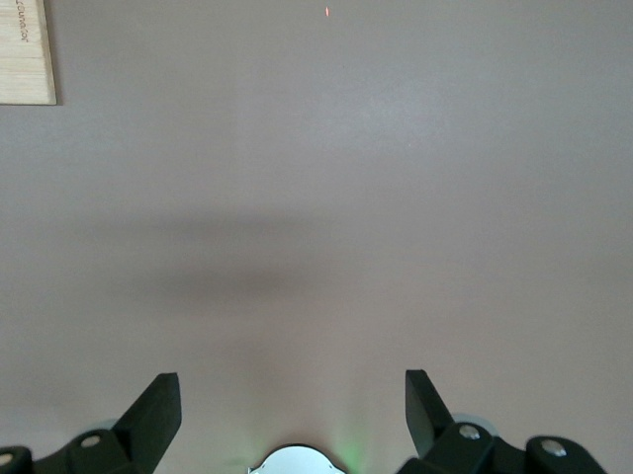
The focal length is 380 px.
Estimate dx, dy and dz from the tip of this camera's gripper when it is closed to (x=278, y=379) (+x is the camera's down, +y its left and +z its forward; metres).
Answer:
(0.193, 0.062, 0.518)

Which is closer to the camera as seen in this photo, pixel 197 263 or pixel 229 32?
pixel 229 32

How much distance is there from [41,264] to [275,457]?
534mm

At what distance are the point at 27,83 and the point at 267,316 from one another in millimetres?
513

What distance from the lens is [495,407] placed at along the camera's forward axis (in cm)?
69.0

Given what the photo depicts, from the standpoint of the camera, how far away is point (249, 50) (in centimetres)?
56.7

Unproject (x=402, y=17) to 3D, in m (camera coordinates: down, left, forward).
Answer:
(-0.324, -0.121, 0.555)

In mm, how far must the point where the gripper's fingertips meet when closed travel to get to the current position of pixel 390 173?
485

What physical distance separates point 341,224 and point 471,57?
0.317 meters

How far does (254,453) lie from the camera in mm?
716

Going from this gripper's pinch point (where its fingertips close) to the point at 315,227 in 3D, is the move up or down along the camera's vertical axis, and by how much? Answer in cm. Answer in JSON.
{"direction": "up", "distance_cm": 7.8}

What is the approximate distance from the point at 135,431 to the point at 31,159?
657 millimetres

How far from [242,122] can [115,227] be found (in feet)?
0.893

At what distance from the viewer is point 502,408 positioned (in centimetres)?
69.0

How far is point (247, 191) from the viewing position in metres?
0.611

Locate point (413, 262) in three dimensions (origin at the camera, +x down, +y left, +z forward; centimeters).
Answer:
(3.9, -15.7, 63.4)

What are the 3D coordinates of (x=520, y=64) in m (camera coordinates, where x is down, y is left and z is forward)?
(-0.261, -0.302, 0.567)

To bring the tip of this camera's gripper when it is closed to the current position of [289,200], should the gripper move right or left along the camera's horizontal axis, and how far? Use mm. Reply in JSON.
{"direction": "left", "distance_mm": 37}

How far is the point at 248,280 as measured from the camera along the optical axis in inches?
25.31

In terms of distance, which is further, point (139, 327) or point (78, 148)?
point (139, 327)

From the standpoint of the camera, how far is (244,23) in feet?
1.834

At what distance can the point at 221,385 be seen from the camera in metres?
0.685

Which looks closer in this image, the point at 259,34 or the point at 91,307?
the point at 259,34

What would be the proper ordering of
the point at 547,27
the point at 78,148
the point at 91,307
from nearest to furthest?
the point at 547,27, the point at 78,148, the point at 91,307

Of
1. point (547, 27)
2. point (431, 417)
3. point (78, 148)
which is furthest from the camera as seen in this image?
point (78, 148)

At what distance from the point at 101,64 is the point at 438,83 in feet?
1.671

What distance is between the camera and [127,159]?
1.972 feet
